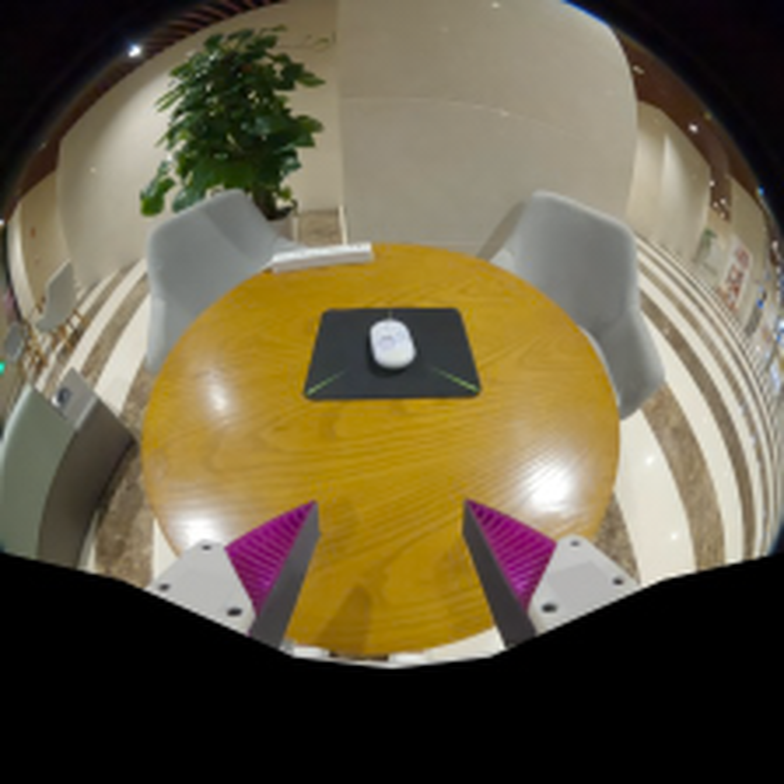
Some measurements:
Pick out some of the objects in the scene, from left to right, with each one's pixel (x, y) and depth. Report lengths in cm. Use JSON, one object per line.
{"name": "gray chair", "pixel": [225, 239], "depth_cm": 100.7}
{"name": "black mouse pad", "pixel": [341, 365], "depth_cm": 45.5}
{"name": "white computer mouse", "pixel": [393, 348], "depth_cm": 43.8}
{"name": "gray chair", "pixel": [579, 257], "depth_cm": 93.5}

